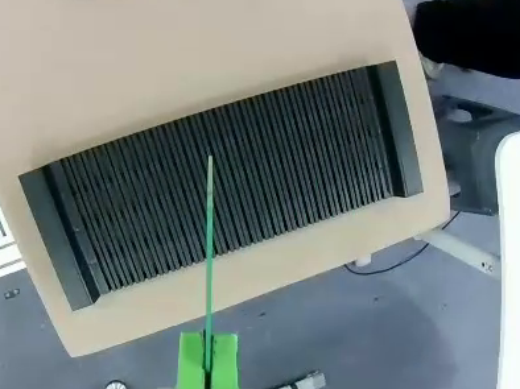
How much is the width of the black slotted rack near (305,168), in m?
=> My estimate is 0.177 meters.
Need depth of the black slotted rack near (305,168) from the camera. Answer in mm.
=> That's 584 millimeters.
